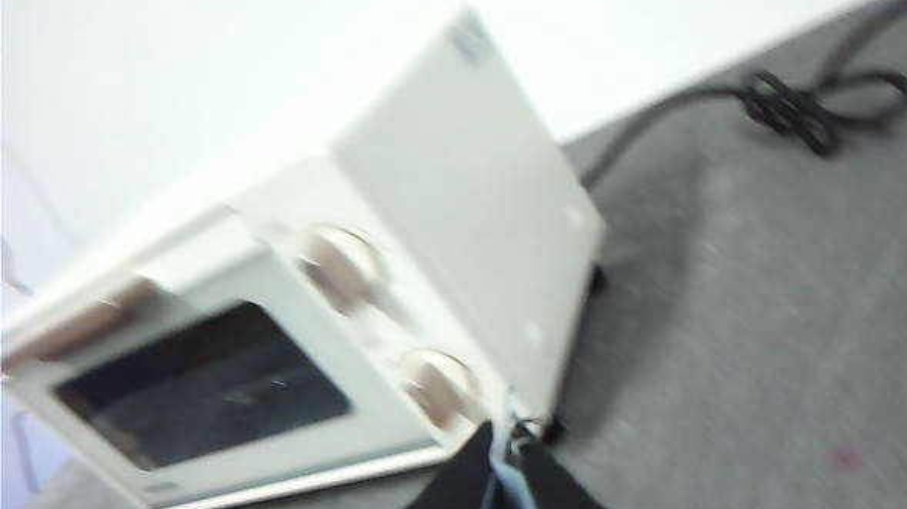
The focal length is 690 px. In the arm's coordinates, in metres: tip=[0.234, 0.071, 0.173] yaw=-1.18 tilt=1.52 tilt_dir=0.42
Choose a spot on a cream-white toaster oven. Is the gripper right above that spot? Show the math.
Cream-white toaster oven: at (331, 305)
Where the gripper would land: below the image
Gap right in the image ≈ -0.090 m
Gap up in the image ≈ 0.168 m
Image right, in the arm's axes = (cos(yaw), sin(yaw)) = (cos(-1.18), sin(-1.18)) = (0.381, -0.925)
Image up, in the arm's axes = (-sin(yaw), cos(yaw)) = (0.925, 0.381)
Move = gap right · image right + gap up · image up = -0.090 · (0.381, -0.925) + 0.168 · (0.925, 0.381) = (0.121, 0.147) m
Target = tip + move = (0.234, 0.071) + (0.121, 0.147) = (0.355, 0.218) m
Distance to move = √(0.121² + 0.147²) = 0.190 m
Lined up (within 0.02 m)? 0.190 ≥ 0.02, so no
